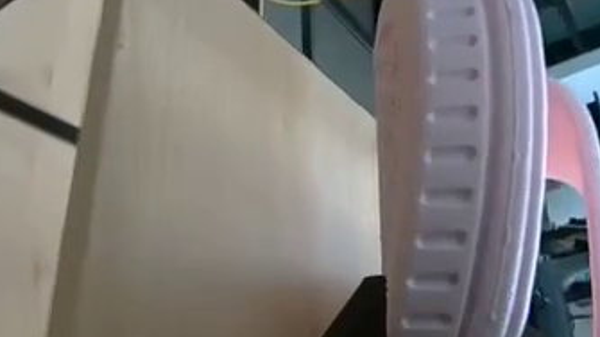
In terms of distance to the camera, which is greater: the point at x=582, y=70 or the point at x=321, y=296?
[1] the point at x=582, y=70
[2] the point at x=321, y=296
1
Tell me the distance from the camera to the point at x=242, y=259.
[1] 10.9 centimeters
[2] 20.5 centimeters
2
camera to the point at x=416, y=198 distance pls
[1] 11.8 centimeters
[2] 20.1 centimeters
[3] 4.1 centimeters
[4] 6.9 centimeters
4
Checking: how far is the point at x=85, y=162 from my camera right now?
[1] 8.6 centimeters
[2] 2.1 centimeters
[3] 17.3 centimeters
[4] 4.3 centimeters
3
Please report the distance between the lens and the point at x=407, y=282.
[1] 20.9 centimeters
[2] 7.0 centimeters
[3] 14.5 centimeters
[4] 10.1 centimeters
2
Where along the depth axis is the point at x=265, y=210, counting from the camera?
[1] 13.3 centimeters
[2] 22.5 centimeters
2
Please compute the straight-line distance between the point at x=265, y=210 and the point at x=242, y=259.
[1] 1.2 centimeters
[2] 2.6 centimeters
2
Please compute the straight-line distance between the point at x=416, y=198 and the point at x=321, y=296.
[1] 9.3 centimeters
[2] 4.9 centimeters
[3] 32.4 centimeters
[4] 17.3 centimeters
4
